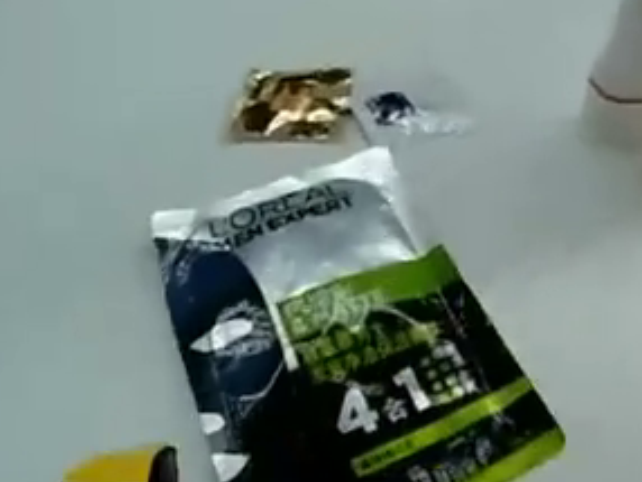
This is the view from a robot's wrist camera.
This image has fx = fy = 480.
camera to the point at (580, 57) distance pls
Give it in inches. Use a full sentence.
The point at (580, 57) has a depth from the camera of 11.6 inches.

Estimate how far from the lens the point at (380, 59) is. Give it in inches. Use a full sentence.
The distance from the camera to the point at (380, 59) is 11.4 inches.

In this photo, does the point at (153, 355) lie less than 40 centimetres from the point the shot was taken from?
Yes.

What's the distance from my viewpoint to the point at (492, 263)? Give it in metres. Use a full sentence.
From the viewpoint of this photo, the point at (492, 263) is 0.194 metres away.

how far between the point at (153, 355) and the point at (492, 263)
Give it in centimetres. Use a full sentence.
The distance of the point at (153, 355) from the point at (492, 263) is about 14.7 centimetres.

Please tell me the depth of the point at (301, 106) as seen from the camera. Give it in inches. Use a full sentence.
From the lens, the point at (301, 106) is about 10.3 inches away.

